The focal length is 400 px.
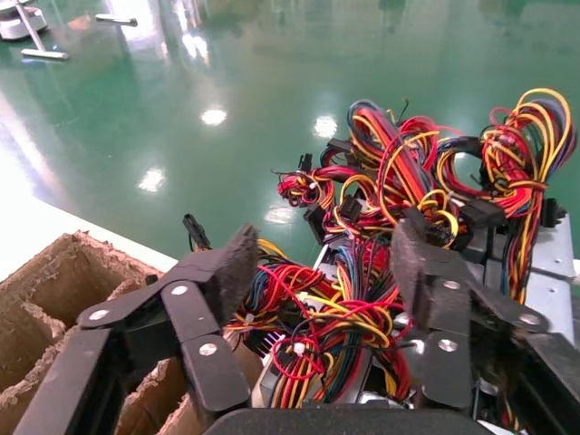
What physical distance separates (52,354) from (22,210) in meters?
0.717

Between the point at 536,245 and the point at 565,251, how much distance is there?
23mm

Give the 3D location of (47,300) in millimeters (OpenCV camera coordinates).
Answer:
(-284, 97, 464)

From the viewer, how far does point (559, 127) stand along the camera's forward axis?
288 millimetres

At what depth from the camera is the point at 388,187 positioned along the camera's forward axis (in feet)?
1.009

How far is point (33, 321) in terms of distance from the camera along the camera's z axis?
0.453m

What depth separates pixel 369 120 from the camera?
301 millimetres

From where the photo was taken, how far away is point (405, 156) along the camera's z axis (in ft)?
0.966

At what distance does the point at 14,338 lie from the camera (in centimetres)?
44.1

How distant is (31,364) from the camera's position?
1.537 feet

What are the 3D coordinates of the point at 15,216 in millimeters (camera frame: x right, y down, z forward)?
(-653, -3, 944)

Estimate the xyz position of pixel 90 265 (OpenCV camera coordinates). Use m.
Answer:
(-0.250, 0.061, 0.495)

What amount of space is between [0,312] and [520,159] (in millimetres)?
519

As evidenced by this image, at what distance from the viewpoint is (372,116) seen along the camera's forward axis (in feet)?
0.981

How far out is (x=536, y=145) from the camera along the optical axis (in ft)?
0.976
